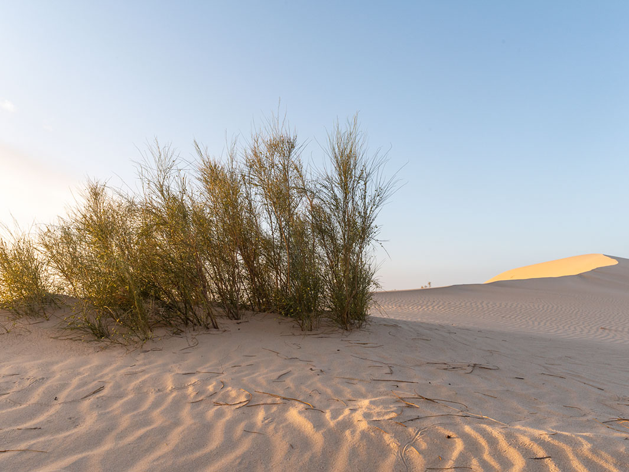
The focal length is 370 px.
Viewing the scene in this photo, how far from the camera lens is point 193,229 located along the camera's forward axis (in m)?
5.40

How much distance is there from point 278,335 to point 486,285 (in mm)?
17634

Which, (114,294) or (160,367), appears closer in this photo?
(160,367)

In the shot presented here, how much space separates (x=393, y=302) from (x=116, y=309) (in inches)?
489

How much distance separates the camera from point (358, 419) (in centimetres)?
285

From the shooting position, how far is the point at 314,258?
584 cm

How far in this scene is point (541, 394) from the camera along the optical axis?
3997 mm

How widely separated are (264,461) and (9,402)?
2.54m

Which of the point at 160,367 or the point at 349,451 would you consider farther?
the point at 160,367

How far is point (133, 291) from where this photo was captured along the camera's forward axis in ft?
15.7

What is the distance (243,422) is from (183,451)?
0.50m

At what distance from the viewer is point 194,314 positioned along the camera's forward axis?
5.49 metres

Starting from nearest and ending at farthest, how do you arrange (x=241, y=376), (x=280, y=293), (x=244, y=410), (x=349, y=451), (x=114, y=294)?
(x=349, y=451)
(x=244, y=410)
(x=241, y=376)
(x=114, y=294)
(x=280, y=293)

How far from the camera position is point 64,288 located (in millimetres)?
6022

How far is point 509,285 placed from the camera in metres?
20.2

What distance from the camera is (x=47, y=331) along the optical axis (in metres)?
5.24

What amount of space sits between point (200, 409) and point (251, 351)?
1.63 metres

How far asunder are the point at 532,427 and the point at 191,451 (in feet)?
8.42

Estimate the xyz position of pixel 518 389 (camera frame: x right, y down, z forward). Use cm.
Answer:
(230, 173, 410)

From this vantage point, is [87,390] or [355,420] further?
[87,390]

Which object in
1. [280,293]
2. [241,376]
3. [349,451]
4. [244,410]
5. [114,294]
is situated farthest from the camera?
[280,293]

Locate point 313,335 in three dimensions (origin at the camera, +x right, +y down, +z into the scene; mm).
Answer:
(-19, 1510, 5527)

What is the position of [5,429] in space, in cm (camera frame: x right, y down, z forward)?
(-236, 147, 280)
